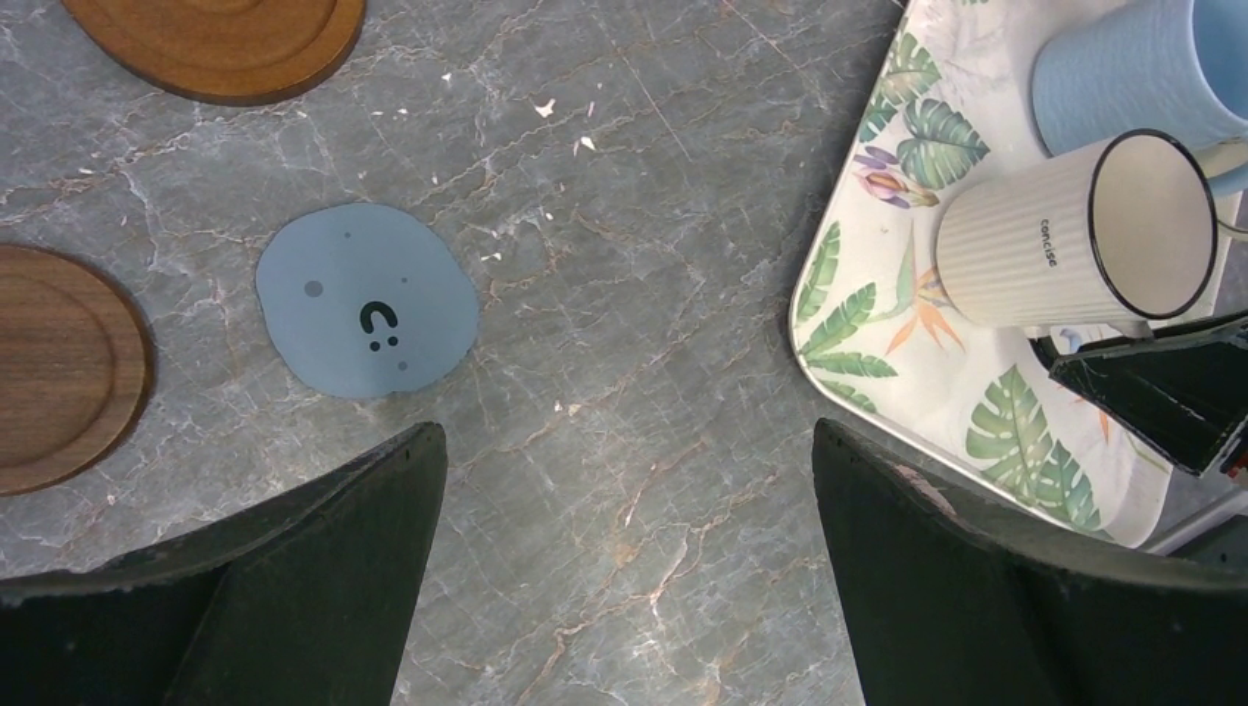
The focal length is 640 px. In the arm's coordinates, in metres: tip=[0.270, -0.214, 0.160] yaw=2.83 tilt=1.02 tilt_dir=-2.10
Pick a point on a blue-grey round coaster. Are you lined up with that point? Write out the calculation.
Blue-grey round coaster: pixel (365, 290)
Spot straight below the gripper: (520, 427)
Gap right in the image: about -0.067 m
Gap up in the image: about 0.058 m
Image right, in the arm's axes = (cos(yaw), sin(yaw)) = (cos(2.83), sin(2.83)) = (-0.952, 0.307)
Image up, in the arm's axes = (-sin(yaw), cos(yaw)) = (-0.307, -0.952)
Move = gap right * image right + gap up * image up = -0.067 * (-0.952, 0.307) + 0.058 * (-0.307, -0.952) = (0.046, -0.076) m
Target = tip + move = (0.270, -0.214) + (0.046, -0.076) = (0.316, -0.290) m
Distance to move = sqrt(0.046^2 + (-0.076)^2) = 0.089 m
Lined up (within 0.02 m)? 0.089 >= 0.02, so no
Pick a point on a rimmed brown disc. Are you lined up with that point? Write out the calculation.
Rimmed brown disc: pixel (75, 364)
Spot straight below the gripper: (520, 427)
Gap right in the image: about -0.164 m
Gap up in the image: about 0.024 m
Image right, in the arm's axes = (cos(yaw), sin(yaw)) = (cos(2.83), sin(2.83)) = (-0.952, 0.307)
Image up, in the arm's axes = (-sin(yaw), cos(yaw)) = (-0.307, -0.952)
Move = gap right * image right + gap up * image up = -0.164 * (-0.952, 0.307) + 0.024 * (-0.307, -0.952) = (0.149, -0.073) m
Target = tip + move = (0.270, -0.214) + (0.149, -0.073) = (0.419, -0.287) m
Distance to move = sqrt(0.149^2 + (-0.073)^2) = 0.166 m
Lined up (within 0.02 m)? 0.166 >= 0.02, so no
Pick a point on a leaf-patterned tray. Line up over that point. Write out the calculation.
Leaf-patterned tray: pixel (942, 378)
Spot straight below the gripper: (520, 427)
Gap right in the image: about 0.245 m
Gap up in the image: about 0.025 m
Image right, in the arm's axes = (cos(yaw), sin(yaw)) = (cos(2.83), sin(2.83)) = (-0.952, 0.307)
Image up, in the arm's axes = (-sin(yaw), cos(yaw)) = (-0.307, -0.952)
Move = gap right * image right + gap up * image up = 0.245 * (-0.952, 0.307) + 0.025 * (-0.307, -0.952) = (-0.241, 0.051) m
Target = tip + move = (0.270, -0.214) + (-0.241, 0.051) = (0.029, -0.163) m
Distance to move = sqrt((-0.241)^2 + 0.051^2) = 0.246 m
Lined up already (within 0.02 m)? 0.246 >= 0.02, so no
